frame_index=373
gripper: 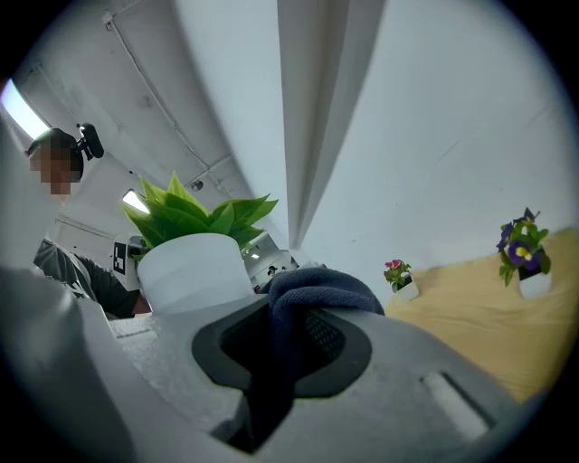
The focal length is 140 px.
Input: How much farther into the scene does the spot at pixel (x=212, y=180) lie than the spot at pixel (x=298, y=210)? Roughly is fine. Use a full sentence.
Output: The range offset of the spot at pixel (x=212, y=180) beyond the spot at pixel (x=298, y=210) is 1.0 m.
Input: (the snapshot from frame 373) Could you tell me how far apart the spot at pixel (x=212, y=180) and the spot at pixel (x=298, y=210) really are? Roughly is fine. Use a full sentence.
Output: The Euclidean distance from the spot at pixel (x=212, y=180) to the spot at pixel (x=298, y=210) measures 2.0 m.
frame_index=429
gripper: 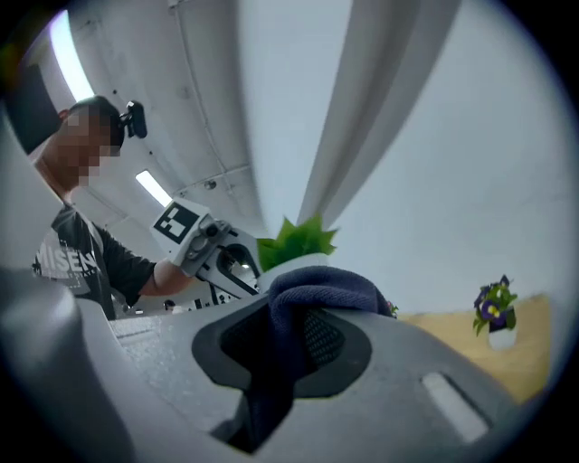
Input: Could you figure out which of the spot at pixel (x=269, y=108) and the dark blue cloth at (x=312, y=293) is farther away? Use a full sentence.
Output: Of the pair the spot at pixel (x=269, y=108) and the dark blue cloth at (x=312, y=293), the one farther out is the spot at pixel (x=269, y=108).
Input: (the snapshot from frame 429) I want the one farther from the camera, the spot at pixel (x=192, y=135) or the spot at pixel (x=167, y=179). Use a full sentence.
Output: Between the spot at pixel (x=192, y=135) and the spot at pixel (x=167, y=179), the one lying at greater depth is the spot at pixel (x=167, y=179).
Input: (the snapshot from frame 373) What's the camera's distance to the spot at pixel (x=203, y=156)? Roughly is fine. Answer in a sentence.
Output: The camera's distance to the spot at pixel (x=203, y=156) comes out to 1.7 m.
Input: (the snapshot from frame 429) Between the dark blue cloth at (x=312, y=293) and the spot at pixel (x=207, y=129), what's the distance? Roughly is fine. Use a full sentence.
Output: In the real scene, the dark blue cloth at (x=312, y=293) and the spot at pixel (x=207, y=129) are separated by 2.2 m, point to point.
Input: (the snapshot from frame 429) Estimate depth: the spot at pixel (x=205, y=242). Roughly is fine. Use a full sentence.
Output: Relative to the camera, the spot at pixel (x=205, y=242) sits at a depth of 0.2 m.
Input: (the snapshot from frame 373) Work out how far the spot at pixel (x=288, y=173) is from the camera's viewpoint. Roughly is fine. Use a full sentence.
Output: From the look of it, the spot at pixel (x=288, y=173) is 0.7 m from the camera.
